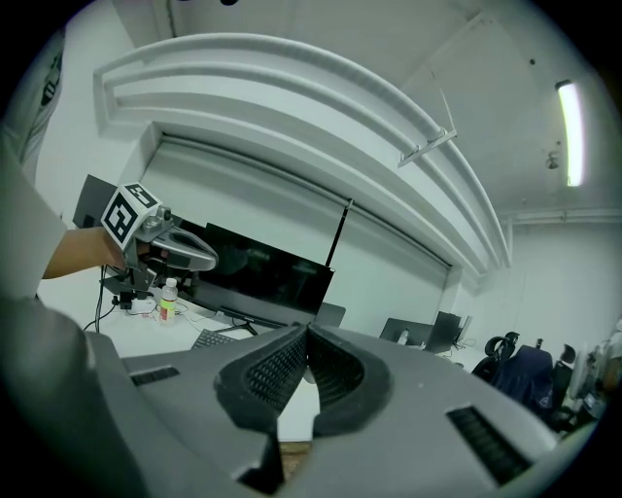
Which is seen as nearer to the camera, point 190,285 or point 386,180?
point 190,285

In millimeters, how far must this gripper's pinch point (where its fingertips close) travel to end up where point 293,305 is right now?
600

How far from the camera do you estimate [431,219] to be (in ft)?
3.782

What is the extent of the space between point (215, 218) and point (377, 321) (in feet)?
5.421

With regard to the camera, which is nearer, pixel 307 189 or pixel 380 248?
pixel 307 189

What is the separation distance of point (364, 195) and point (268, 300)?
925mm

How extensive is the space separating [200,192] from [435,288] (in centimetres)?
263.3

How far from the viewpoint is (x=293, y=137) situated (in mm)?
850

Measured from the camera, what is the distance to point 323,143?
0.857 meters

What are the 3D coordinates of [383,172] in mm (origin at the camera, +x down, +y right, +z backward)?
(-576, 533, -929)

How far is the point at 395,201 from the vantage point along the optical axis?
1.036 metres

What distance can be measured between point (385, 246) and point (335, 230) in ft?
1.706

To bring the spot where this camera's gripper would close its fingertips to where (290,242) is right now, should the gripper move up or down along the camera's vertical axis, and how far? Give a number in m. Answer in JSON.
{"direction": "up", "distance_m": 0.118}

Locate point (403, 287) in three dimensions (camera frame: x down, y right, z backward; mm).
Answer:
(370, 968, -1347)

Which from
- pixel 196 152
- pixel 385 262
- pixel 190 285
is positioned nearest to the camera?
pixel 190 285

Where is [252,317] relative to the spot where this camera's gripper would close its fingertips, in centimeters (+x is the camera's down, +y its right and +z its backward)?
(25.4, -26.4, -51.9)

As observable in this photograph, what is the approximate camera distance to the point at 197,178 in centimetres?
86.1

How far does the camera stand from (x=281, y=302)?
651 millimetres

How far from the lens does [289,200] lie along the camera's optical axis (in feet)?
3.410

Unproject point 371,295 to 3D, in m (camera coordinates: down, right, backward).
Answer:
(0.396, 0.559, -1.248)

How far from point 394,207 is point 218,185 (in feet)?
4.376

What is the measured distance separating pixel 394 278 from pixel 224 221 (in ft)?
5.056

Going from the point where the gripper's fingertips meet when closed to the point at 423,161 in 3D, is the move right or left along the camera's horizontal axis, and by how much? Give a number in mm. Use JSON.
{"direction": "right", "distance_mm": 707}

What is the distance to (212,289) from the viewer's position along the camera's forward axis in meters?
0.572

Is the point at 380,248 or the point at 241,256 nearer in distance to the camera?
the point at 241,256

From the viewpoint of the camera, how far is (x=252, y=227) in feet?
3.235

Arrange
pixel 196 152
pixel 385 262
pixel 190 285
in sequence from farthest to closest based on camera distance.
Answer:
pixel 385 262 > pixel 196 152 > pixel 190 285
